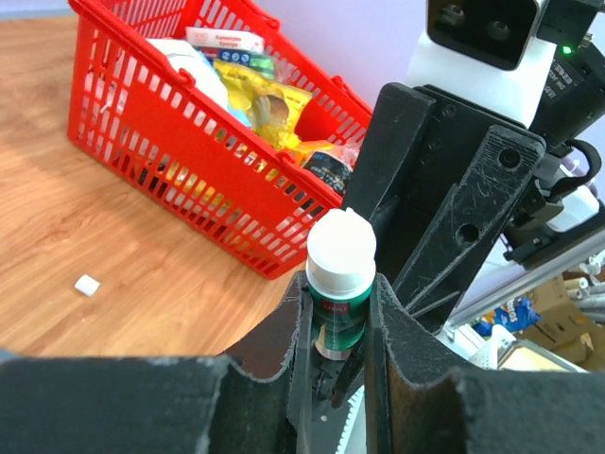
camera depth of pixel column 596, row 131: 64.8 centimeters.
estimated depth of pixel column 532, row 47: 15.0 centimeters.
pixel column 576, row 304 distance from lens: 229.1 centimeters.
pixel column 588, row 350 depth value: 255.2 centimeters.
